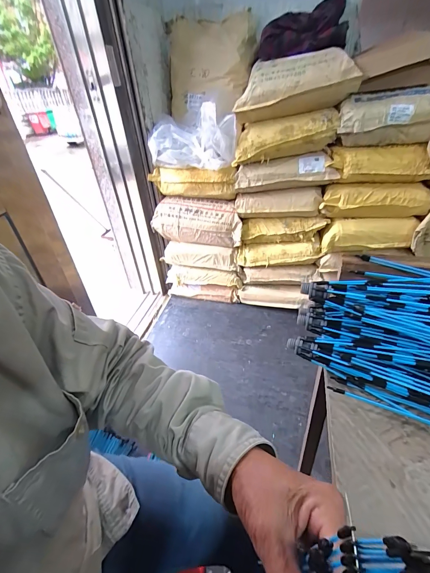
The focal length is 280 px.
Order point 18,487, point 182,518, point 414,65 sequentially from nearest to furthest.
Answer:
1. point 18,487
2. point 182,518
3. point 414,65

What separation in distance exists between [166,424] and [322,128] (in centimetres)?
116.9

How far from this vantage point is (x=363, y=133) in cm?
104.3

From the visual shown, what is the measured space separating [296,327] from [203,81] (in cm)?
125.2

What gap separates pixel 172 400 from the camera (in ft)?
0.905

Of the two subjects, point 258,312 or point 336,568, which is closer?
point 336,568

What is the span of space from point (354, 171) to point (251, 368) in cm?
93.1

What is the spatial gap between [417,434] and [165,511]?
34.4 cm

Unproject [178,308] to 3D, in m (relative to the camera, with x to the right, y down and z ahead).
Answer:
(-0.207, 0.126, 1.610)

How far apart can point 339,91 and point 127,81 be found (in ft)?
2.710

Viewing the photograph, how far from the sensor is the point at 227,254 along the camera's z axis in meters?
1.453

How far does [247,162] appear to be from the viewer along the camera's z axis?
46.82 inches

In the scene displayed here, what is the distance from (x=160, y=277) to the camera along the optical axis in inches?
64.41

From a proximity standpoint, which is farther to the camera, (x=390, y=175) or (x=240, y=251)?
(x=240, y=251)

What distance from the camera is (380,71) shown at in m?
0.954

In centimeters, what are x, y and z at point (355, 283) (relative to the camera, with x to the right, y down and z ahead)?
(17.4, -0.3, 34.9)

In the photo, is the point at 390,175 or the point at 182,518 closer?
the point at 182,518

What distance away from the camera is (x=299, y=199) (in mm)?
1236

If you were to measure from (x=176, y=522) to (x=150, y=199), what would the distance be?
4.200 feet

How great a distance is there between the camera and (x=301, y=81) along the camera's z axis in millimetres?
987

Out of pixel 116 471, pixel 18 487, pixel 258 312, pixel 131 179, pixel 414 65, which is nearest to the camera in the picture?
pixel 18 487

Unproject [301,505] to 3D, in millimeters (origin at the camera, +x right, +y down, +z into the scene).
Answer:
(56, 142, 184)

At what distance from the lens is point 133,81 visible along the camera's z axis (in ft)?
3.746
